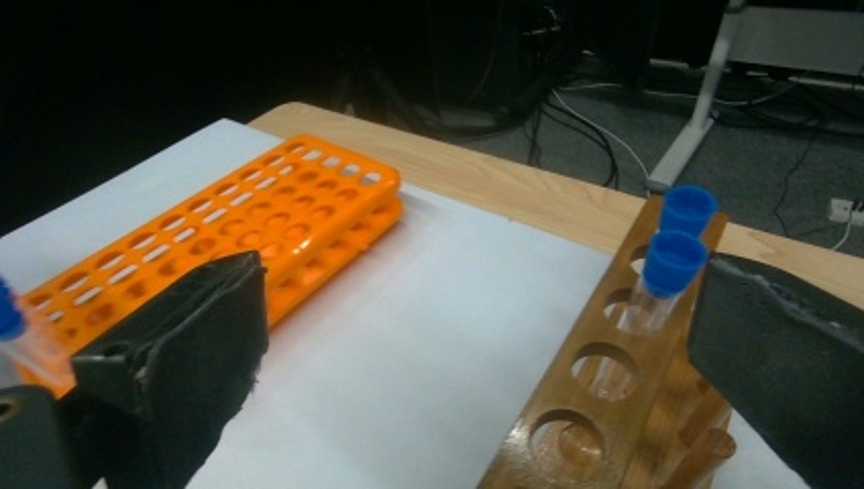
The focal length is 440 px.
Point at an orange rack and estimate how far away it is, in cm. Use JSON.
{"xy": [306, 204], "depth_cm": 31.6}
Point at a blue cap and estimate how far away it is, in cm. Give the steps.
Location: (675, 259)
Endpoints: (656, 294), (686, 235)
Size in pixels = sqrt((686 - 656)^2 + (294 - 235)^2) = 66 px
Physical size: about 2.1 cm
Distance = focal length * physical size / size in pixels = 440 * 2.1 / 66 = 14.0 cm
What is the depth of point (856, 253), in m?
1.057
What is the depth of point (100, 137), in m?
0.950
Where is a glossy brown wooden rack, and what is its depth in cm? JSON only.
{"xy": [604, 451], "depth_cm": 13.5}
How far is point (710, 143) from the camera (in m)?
1.441
